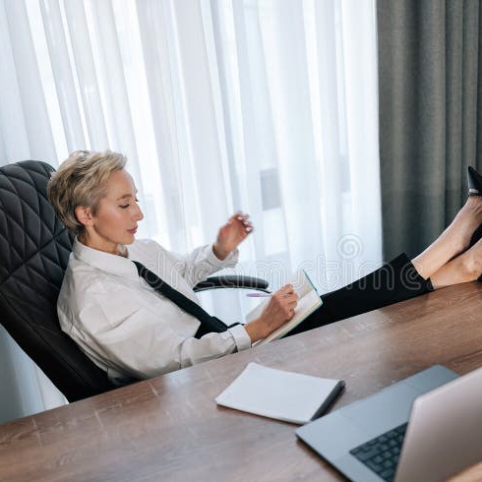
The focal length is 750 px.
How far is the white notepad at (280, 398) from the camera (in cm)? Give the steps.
Endpoints: (215, 401), (344, 384)
Physical span: about 26.0 cm
Span in the image = sqrt((344 - 215)^2 + (401 - 384)^2) = 130 px
Distance from the camera = focal length * physical span / span in the image = 750 * 26.0 / 130 = 150.0 cm
